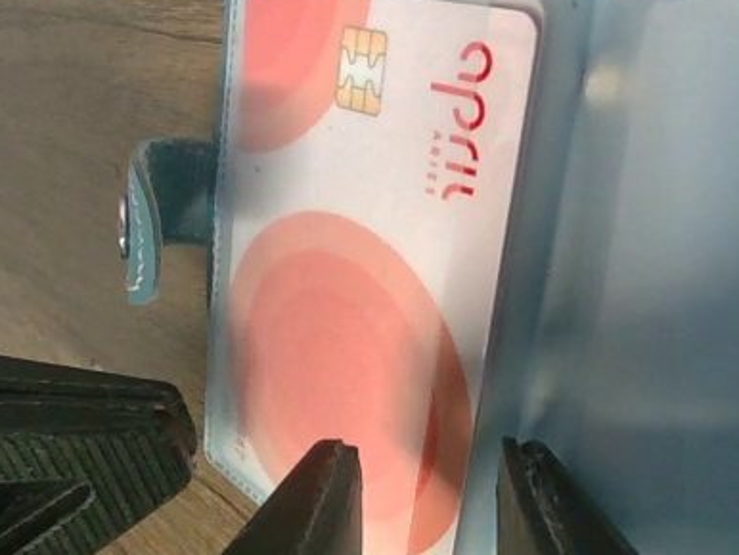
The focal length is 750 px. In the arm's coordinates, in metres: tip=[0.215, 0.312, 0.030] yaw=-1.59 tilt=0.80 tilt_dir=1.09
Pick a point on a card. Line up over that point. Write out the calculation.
Card: at (376, 113)
Spot straight below the gripper: (456, 474)
Gap right in the picture ≈ -0.013 m
Gap up in the picture ≈ 0.048 m
Picture right, in the arm's axes = (cos(yaw), sin(yaw)) = (cos(-1.59), sin(-1.59)) = (-0.019, -1.000)
Picture up, in the arm's axes = (-sin(yaw), cos(yaw)) = (1.000, -0.019)
Move = gap right × picture right + gap up × picture up = -0.013 × (-0.019, -1.000) + 0.048 × (1.000, -0.019) = (0.048, 0.012) m
New position = tip + move = (0.215, 0.312) + (0.048, 0.012) = (0.263, 0.324) m
Length of the move = √(0.048² + 0.012²) = 0.049 m
Lined up before the move (within 0.02 m)? 0.049 ≥ 0.02, so no
